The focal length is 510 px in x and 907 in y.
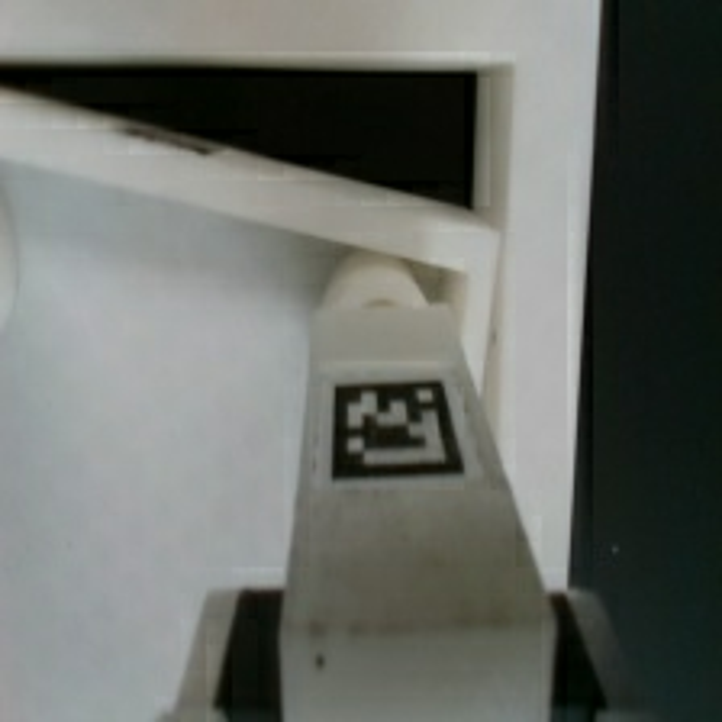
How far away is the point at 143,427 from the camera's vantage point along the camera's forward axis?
5.95 inches

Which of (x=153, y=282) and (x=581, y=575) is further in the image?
(x=581, y=575)

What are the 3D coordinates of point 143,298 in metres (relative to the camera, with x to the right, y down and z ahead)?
(-0.064, -0.009, 0.146)

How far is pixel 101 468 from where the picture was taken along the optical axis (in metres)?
0.152

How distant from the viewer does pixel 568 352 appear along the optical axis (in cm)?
13.0

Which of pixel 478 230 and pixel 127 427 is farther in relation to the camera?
pixel 127 427

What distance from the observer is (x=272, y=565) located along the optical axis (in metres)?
0.159

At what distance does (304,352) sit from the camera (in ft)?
0.493

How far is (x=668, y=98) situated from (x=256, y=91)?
0.399ft

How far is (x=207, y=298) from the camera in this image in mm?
147

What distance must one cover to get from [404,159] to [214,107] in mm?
54

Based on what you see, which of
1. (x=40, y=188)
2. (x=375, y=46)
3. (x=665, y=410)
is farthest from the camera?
(x=665, y=410)

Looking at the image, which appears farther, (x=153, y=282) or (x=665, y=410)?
(x=665, y=410)

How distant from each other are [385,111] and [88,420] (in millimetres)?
100

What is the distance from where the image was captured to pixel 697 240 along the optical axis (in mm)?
159

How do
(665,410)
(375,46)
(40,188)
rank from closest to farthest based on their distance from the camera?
(375,46) < (40,188) < (665,410)

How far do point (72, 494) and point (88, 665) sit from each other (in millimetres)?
32

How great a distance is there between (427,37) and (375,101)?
0.104 ft

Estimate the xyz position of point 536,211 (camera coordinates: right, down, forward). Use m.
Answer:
(0.042, -0.020, 0.124)

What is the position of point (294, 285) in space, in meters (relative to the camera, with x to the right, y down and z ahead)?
(-0.021, -0.011, 0.147)

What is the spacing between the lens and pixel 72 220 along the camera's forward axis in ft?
0.463

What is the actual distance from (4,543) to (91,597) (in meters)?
0.027

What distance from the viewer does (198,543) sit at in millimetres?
157
